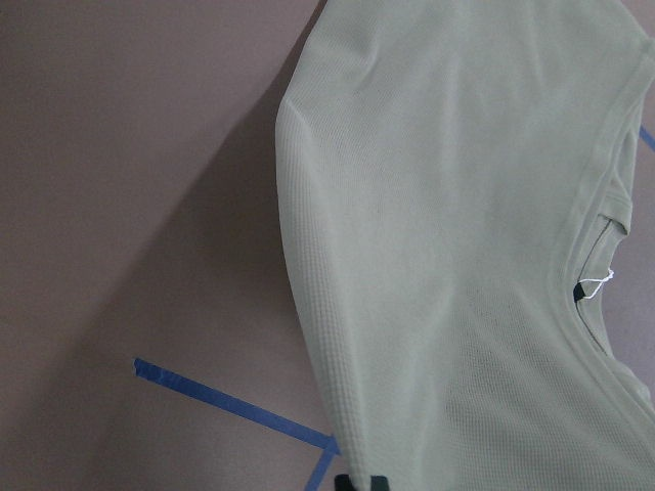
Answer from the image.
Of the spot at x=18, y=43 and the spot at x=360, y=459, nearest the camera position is the spot at x=360, y=459.
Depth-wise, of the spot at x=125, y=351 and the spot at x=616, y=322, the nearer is the spot at x=125, y=351.
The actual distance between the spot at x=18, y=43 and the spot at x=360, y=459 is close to 28.8 centimeters.
